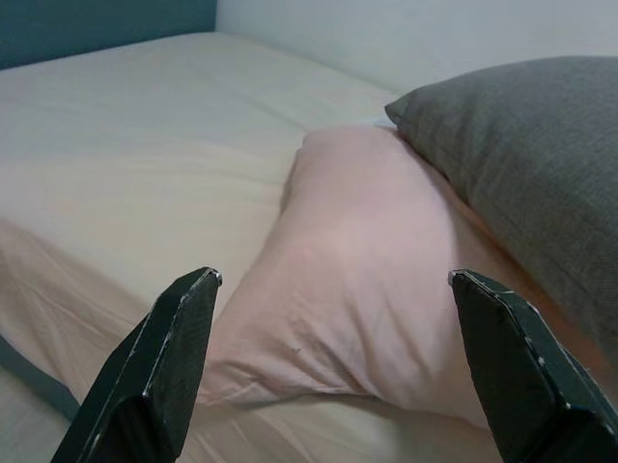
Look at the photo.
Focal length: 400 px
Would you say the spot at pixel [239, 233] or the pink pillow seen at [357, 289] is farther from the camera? the spot at pixel [239, 233]
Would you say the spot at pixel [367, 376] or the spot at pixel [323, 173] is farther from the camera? the spot at pixel [323, 173]
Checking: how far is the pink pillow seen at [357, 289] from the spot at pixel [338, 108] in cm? 62.3 centimeters
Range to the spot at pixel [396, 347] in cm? 26.6 centimeters
